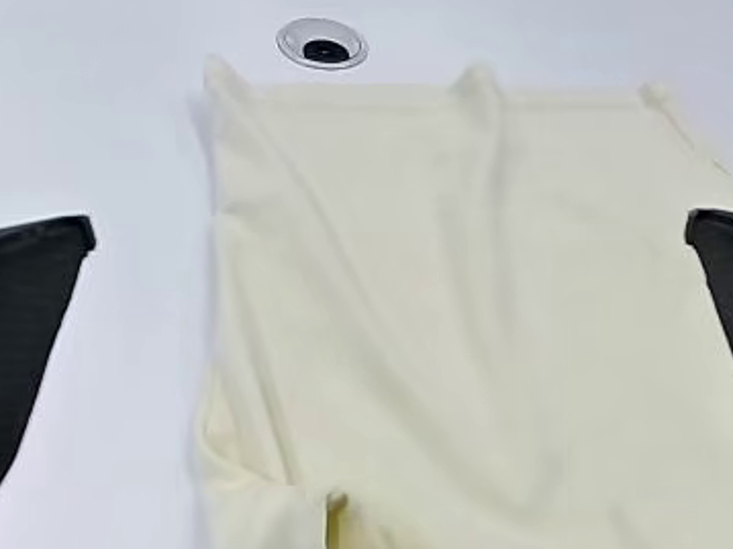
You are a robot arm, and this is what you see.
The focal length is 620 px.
Question: nearer the camera? point (246, 417) or point (103, 19)
Answer: point (246, 417)

Question: What distance is there between point (246, 417) and point (103, 19), in meters?
Answer: about 0.287 meters

Question: From the camera, how far is point (286, 482), in meters?
Answer: about 0.236 meters

Question: If I'm looking through this camera, how far away is point (250, 425), in meters?
Answer: about 0.250 meters

Question: From the camera's point of view, is point (695, 150) or point (150, 196) farther away?
Answer: point (695, 150)

